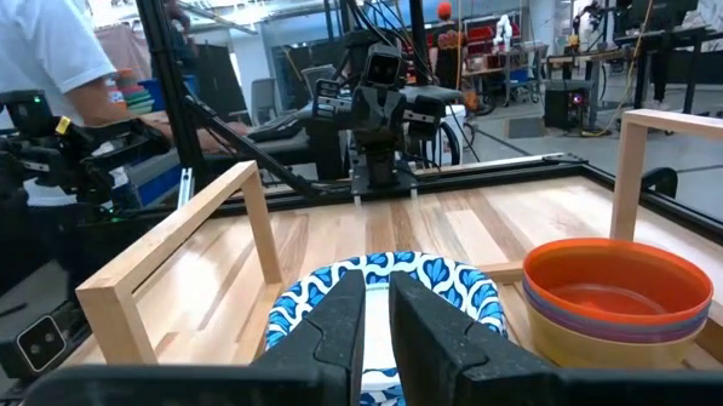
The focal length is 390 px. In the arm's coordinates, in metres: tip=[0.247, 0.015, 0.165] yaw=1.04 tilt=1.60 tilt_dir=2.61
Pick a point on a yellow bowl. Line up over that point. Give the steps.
Yellow bowl: pixel (575, 350)
Where the gripper would land: below the image
Gap right in the image: about 0.140 m
Gap up in the image: about 0.139 m
Image right, in the arm's axes = (cos(yaw), sin(yaw)) = (cos(1.04), sin(1.04)) = (0.506, 0.862)
Image up, in the arm's axes = (-sin(yaw), cos(yaw)) = (-0.862, 0.506)
Move = gap right * image right + gap up * image up = 0.140 * (0.506, 0.862) + 0.139 * (-0.862, 0.506) = (-0.049, 0.191) m
New position = tip + move = (0.247, 0.015) + (-0.049, 0.191) = (0.198, 0.206) m
Distance to move = sqrt((-0.049)^2 + 0.191^2) = 0.197 m
Lined up already (within 0.02 m)? 0.197 >= 0.02, so no
